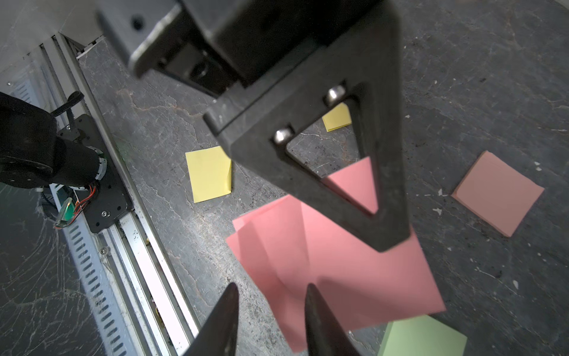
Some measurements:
Input: If this photo were flipped left-to-right, would the pink page at (291, 249) appear to the right or left of the thin green page at (415, 336)?
Output: right
Input: A robot reported the thin green page at (415, 336) as the less distant object compared with the pink page at (291, 249). Was that report accurate?
Output: no
Input: Suppose the pink page at (291, 249) leans over sideways onto the thin green page at (415, 336). Which side of the pink page at (291, 249) should be propped, left or right, camera's view?
Output: right
